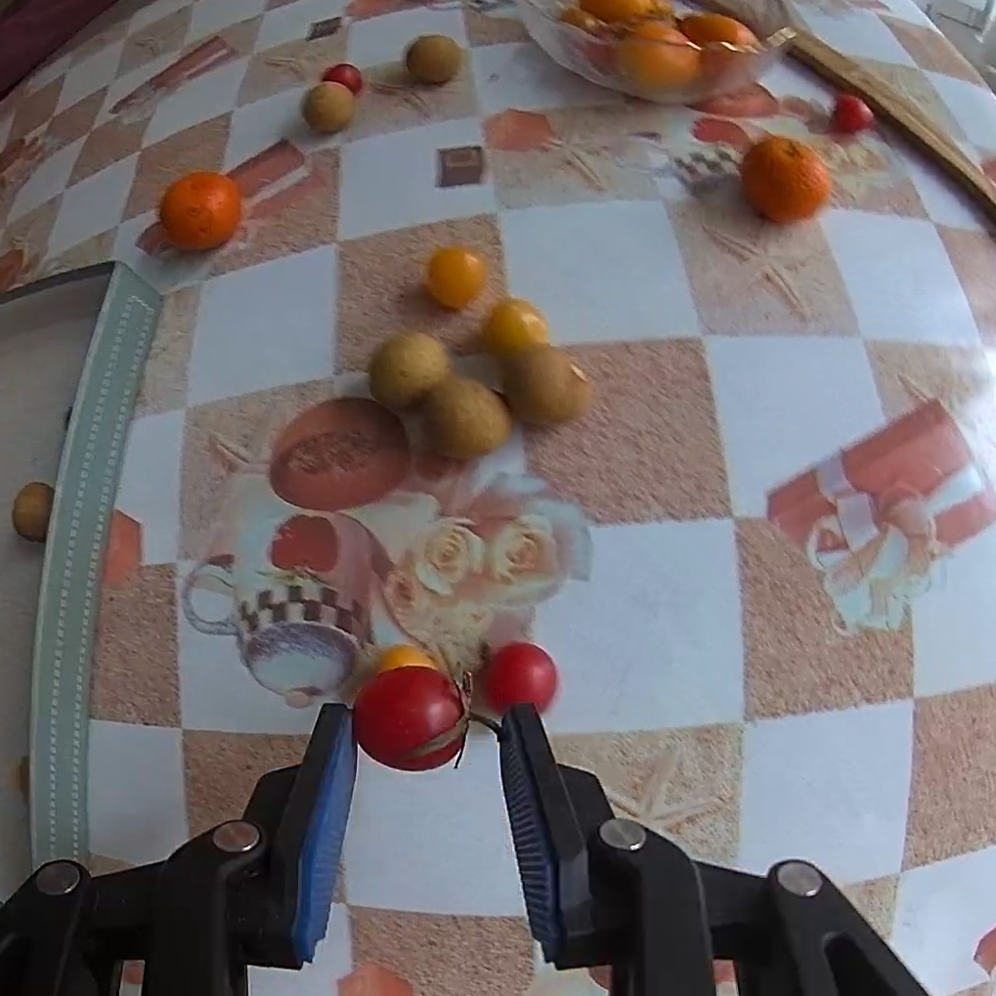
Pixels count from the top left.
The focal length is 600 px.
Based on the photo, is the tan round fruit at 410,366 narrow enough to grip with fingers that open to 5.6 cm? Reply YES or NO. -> YES
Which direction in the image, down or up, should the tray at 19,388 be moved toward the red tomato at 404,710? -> Down
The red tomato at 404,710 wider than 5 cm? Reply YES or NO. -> NO
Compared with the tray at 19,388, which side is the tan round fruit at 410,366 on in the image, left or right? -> Right
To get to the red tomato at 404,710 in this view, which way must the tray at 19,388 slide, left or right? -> Right
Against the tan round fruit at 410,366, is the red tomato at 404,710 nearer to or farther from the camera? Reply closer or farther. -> Closer
